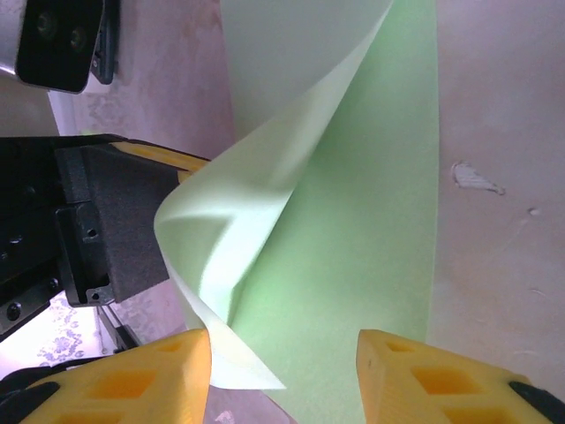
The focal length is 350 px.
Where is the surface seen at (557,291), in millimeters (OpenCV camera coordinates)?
(57, 16, 71)

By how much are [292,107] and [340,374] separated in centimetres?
9.9

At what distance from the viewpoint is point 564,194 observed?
6.8 centimetres

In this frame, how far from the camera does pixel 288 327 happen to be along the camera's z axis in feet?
0.499

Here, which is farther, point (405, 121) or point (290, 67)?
point (290, 67)

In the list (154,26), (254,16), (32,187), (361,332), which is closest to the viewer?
(361,332)

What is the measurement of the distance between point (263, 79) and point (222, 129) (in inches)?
1.61

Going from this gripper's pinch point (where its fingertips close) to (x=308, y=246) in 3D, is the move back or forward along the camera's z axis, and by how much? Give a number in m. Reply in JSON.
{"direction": "forward", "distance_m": 0.040}

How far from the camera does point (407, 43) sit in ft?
0.294

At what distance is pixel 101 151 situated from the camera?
0.393ft

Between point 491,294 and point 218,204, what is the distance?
8.7cm

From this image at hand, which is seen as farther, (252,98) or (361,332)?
(252,98)

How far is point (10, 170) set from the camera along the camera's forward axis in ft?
0.356

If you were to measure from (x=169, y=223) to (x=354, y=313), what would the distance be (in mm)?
71

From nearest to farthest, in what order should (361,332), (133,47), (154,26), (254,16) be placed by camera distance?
(361,332) → (254,16) → (154,26) → (133,47)

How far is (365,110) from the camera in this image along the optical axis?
103 millimetres

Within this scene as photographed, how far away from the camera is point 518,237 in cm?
7.6

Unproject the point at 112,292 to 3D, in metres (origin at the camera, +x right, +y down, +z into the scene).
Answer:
(-0.066, 0.030, 0.135)

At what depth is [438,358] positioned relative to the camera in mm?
73

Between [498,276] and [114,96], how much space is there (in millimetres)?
359

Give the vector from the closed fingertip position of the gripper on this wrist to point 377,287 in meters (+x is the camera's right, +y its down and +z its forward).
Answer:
(0.029, -0.013, 0.016)

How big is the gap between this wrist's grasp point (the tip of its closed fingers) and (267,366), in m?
0.088

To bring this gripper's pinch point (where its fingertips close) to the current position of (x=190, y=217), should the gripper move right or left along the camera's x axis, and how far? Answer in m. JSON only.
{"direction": "left", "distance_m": 0.033}

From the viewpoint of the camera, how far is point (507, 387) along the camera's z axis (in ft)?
0.202

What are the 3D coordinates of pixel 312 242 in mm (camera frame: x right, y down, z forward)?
(11, 10, 131)

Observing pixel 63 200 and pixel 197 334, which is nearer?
pixel 197 334
